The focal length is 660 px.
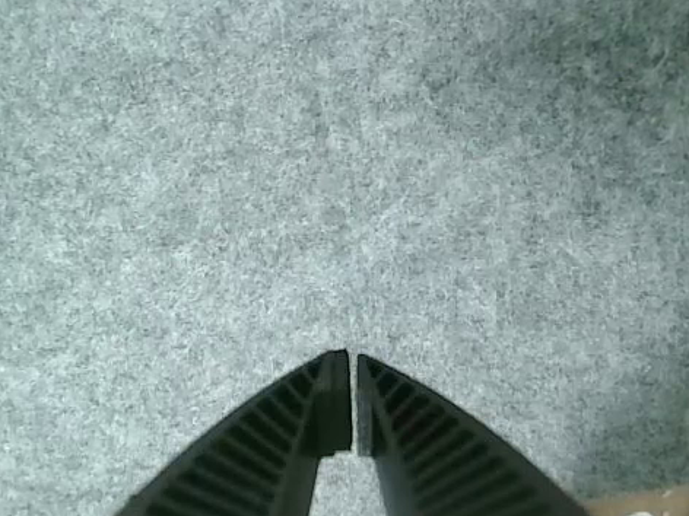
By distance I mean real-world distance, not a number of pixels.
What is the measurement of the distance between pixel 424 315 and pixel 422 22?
0.10m

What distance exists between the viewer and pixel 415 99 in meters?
0.22

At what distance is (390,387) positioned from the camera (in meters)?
0.12

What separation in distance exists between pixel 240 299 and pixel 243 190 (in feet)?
0.13

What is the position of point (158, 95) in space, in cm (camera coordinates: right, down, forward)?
(-6.5, -5.7, 23.8)

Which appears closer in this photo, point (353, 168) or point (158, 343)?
point (353, 168)

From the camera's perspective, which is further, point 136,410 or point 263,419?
point 136,410

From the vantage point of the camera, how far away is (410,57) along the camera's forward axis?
0.22 metres

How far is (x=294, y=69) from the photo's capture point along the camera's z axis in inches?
8.92

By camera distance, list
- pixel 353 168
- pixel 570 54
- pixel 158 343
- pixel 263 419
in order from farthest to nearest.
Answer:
pixel 158 343
pixel 353 168
pixel 570 54
pixel 263 419

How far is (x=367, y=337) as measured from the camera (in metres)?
0.24

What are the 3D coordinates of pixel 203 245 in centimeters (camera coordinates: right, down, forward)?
(-5.1, -0.5, 24.6)

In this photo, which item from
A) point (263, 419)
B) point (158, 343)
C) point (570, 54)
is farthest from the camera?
point (158, 343)

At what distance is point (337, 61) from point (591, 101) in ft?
0.28

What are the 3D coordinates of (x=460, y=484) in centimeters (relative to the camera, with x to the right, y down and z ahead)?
(1.6, 3.2, 9.3)

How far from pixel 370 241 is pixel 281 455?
0.14 m

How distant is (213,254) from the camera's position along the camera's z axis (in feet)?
0.81

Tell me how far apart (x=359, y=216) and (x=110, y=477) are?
0.15 meters

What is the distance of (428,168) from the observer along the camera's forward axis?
0.22 metres

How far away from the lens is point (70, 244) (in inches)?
10.08

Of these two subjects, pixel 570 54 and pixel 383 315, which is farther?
pixel 383 315

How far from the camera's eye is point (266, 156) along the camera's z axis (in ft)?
0.77

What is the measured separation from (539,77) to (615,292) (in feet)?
0.25
